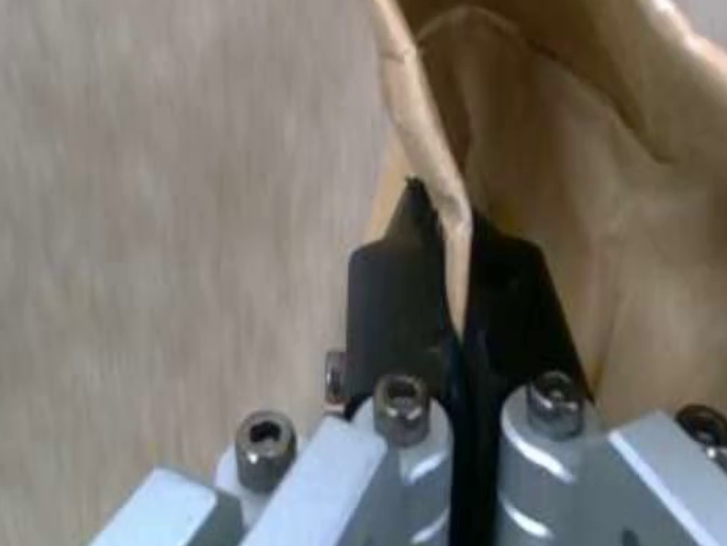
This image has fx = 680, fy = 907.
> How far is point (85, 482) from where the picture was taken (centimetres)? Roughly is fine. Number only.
36
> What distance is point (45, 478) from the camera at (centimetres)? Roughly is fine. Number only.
36
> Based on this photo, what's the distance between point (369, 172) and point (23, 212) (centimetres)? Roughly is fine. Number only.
20
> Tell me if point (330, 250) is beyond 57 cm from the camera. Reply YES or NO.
NO
